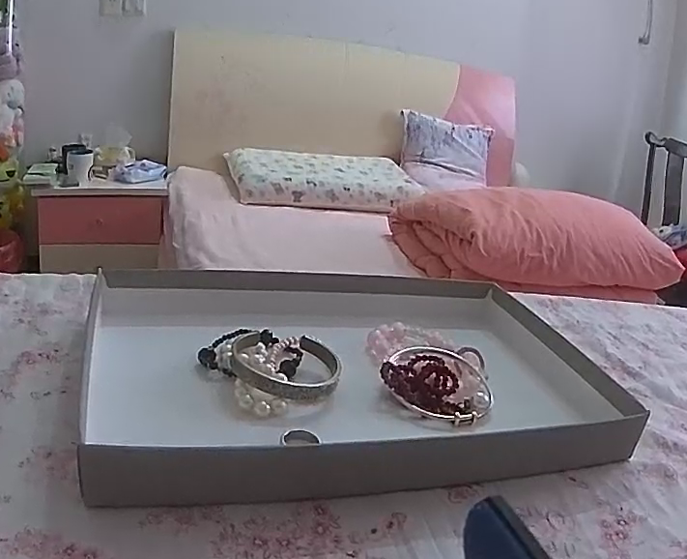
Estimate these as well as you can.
**Where in the image do you see an orange duvet, and how far from the camera (in meters)?**
(534, 240), 1.3 meters

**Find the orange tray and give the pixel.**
orange tray not visible

**Is a shallow grey tray visible?**
yes

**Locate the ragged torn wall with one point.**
no ragged torn wall visible

**Locate a pink nightstand and estimate the distance from the camera (meters).**
(100, 220), 1.9 meters

